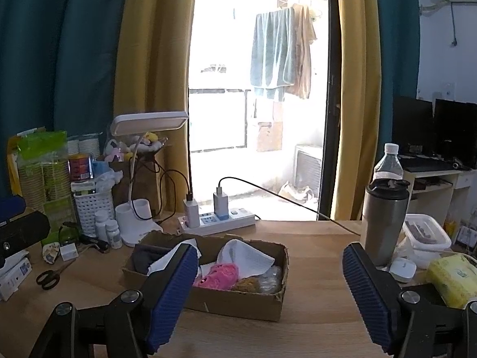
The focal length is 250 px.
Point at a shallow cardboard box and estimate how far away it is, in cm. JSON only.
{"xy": [233, 304], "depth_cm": 32.1}
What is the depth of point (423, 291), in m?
0.350
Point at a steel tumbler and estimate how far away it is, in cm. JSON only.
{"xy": [386, 222], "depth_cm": 41.4}
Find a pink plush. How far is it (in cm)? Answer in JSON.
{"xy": [218, 273], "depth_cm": 34.8}
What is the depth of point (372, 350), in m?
0.265
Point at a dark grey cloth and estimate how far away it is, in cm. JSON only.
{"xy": [143, 259], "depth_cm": 37.2}
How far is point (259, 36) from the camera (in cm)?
169.5
